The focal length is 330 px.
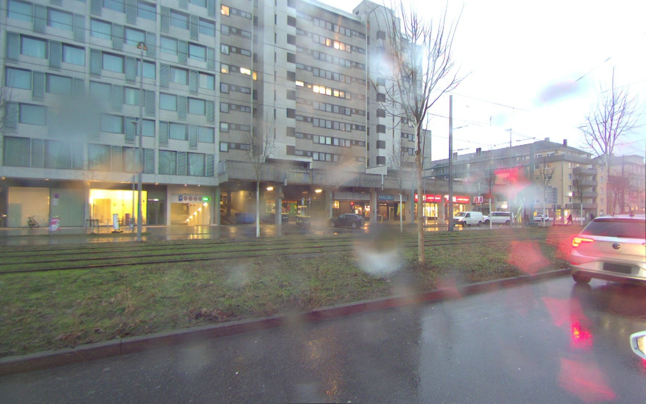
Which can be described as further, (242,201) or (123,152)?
(242,201)

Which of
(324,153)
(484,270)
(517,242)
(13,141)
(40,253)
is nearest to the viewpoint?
(484,270)

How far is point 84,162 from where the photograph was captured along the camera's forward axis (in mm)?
30158

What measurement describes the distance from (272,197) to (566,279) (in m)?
41.0

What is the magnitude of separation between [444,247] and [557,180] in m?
86.1

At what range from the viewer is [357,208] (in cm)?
5387

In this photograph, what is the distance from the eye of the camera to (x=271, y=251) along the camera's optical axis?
9.66 m

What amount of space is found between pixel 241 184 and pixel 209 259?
3910 centimetres

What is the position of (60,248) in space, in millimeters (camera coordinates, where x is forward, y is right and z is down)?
(10351, -8271, 1323)

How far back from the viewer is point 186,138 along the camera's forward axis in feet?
113

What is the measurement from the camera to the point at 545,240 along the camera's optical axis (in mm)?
14954

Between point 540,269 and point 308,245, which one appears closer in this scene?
point 540,269

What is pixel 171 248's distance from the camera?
418 inches

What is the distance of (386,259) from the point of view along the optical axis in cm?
882

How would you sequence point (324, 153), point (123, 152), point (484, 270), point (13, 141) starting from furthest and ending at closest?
1. point (324, 153)
2. point (123, 152)
3. point (13, 141)
4. point (484, 270)

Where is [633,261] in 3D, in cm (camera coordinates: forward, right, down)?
(571, 531, 94)

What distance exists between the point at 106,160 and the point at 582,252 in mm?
36188

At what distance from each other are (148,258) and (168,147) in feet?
94.2

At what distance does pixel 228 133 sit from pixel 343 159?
20.2 m

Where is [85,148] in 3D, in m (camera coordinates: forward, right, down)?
(30.15, -21.87, -4.85)

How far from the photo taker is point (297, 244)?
12361mm

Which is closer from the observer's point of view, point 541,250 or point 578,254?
point 578,254

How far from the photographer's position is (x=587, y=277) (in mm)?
6262
